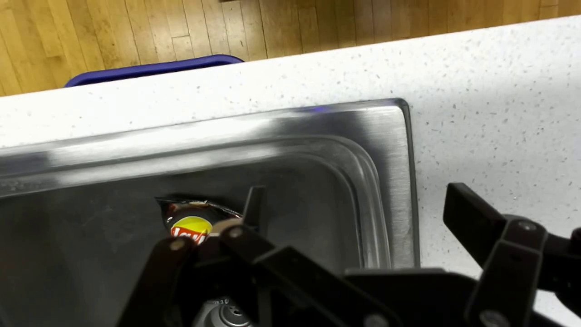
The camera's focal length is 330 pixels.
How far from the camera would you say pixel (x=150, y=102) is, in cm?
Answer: 26.3
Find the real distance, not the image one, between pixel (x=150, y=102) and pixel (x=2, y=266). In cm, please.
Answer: 24.0
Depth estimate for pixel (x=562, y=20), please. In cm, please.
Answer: 24.9
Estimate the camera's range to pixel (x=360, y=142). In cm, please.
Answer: 27.0
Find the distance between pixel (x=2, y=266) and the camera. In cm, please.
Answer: 32.9
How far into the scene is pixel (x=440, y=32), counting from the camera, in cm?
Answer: 107.0
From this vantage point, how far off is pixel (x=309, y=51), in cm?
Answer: 108.8
